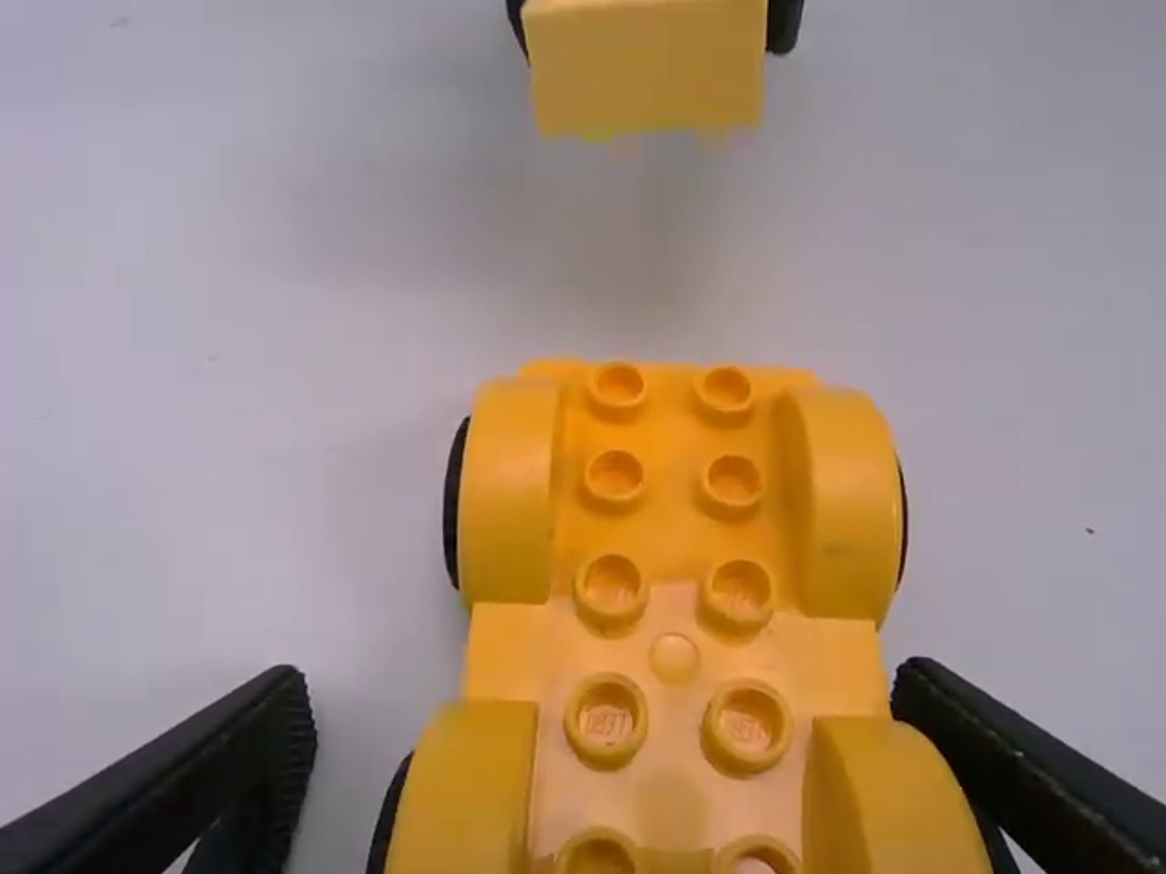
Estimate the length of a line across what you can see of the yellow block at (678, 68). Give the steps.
True size: about 3.0 cm
Endpoints: (532, 68), (762, 68)
Size in pixels = 762 - 532 = 230 px
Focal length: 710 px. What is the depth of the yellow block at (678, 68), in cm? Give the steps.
Depth = focal length * true size / size in pixels = 710 * 3.0 / 230 = 9.3 cm
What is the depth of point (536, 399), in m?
0.10
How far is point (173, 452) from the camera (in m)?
0.13
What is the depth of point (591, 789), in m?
0.08
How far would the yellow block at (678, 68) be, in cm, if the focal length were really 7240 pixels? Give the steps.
Depth = focal length * true size / size in pixels = 7240 * 3.0 / 230 = 94.4 cm
